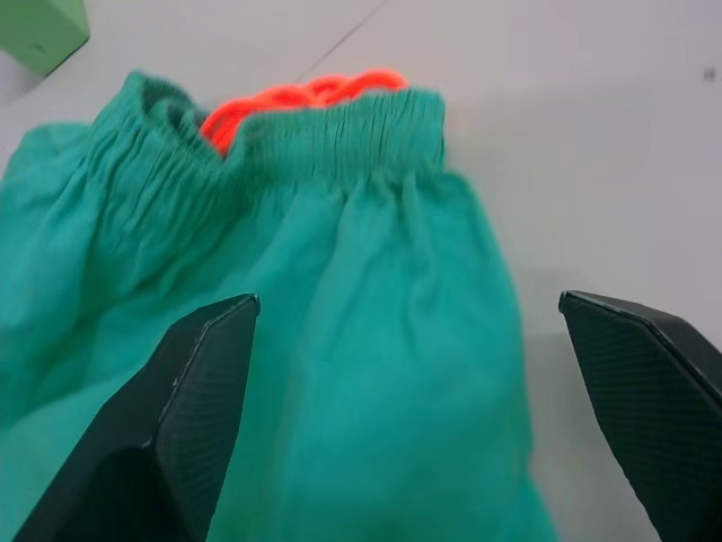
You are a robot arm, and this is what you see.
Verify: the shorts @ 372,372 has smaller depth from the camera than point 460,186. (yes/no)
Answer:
yes
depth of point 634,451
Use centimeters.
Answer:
7.6 cm
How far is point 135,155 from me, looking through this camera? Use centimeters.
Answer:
12.2 cm
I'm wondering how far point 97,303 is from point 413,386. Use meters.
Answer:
0.096 m
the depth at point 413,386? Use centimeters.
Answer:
9.1 cm
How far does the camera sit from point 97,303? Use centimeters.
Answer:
12.8 cm
